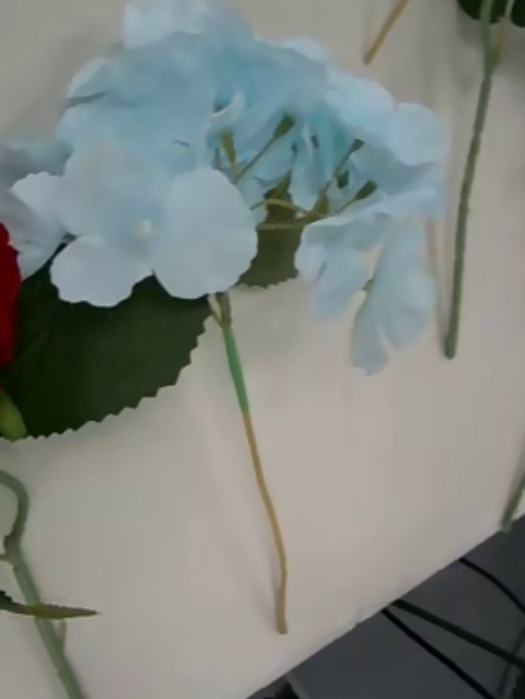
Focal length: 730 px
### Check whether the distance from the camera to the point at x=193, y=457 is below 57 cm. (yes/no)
Yes

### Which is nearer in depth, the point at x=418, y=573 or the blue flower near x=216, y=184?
The blue flower near x=216, y=184

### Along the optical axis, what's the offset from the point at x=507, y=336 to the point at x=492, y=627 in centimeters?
~160.9 cm

